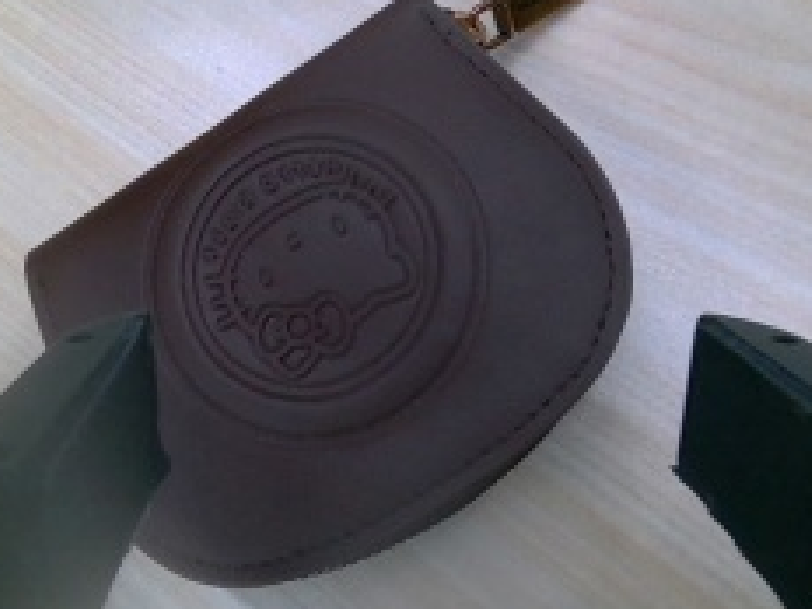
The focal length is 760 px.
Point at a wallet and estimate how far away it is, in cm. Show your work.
Pixel: (365, 250)
Edge pixels: (213, 130), (467, 499)
Size in the image = sqrt((467 - 213)**2 + (499 - 130)**2) = 448 px
Real size ~ 8.3 cm
Distance = focal length * real size / size in the image = 760 * 8.3 / 448 = 14.1 cm
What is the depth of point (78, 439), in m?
0.07
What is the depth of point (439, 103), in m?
0.14
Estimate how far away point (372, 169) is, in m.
0.14
